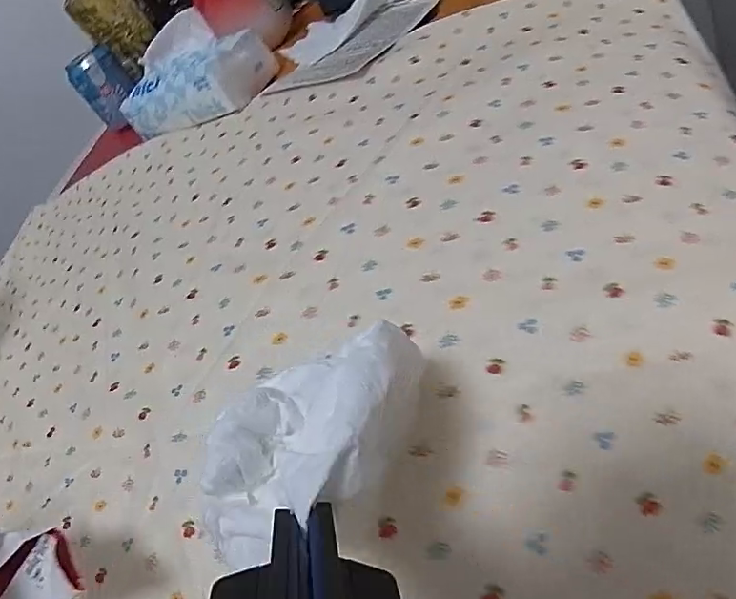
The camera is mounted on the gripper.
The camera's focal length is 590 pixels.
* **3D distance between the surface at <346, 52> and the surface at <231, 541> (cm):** 46.7
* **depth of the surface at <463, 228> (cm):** 28.0
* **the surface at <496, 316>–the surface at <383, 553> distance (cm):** 10.5
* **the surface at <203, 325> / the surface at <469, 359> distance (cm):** 15.8
